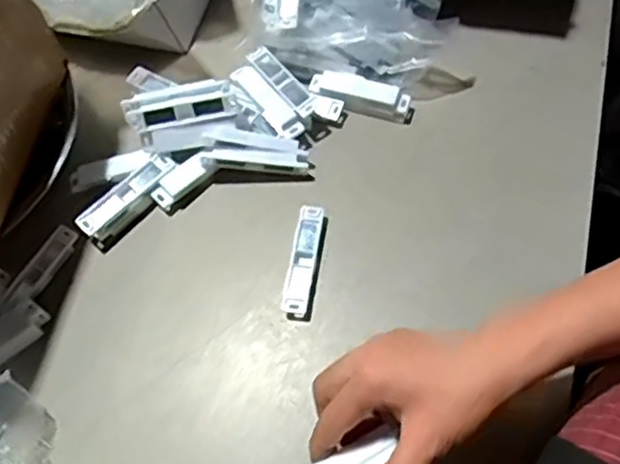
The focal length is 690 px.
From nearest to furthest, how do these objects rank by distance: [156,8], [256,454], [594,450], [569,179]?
1. [594,450]
2. [256,454]
3. [569,179]
4. [156,8]

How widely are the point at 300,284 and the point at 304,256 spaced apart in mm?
26

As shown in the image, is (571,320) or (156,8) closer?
(571,320)

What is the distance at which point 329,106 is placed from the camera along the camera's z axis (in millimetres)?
624

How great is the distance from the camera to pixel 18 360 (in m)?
0.547

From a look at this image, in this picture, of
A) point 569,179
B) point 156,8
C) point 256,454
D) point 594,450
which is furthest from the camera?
point 156,8

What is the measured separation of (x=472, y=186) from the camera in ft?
1.935

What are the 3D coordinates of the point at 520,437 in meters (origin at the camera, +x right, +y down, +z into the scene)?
(0.152, 0.149, 0.499)

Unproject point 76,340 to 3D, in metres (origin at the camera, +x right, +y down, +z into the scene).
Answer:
(-0.190, 0.088, 0.574)

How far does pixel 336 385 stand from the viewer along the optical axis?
43.5 cm

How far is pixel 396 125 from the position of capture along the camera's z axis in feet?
2.039

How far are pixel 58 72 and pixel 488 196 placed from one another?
377mm

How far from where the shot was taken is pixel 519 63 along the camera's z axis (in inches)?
24.94

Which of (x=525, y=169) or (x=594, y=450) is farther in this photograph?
(x=525, y=169)

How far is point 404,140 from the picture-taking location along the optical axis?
61.6cm

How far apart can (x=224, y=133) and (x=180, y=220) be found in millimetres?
87

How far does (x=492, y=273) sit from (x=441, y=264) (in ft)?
0.137

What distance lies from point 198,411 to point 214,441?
2.5cm

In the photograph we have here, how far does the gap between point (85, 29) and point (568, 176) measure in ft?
1.486

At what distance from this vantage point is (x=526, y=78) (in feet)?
2.062

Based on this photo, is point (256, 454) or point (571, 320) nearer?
point (571, 320)

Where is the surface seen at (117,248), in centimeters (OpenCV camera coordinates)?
(-16.4, 1.4, 59.9)

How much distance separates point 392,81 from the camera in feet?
2.075
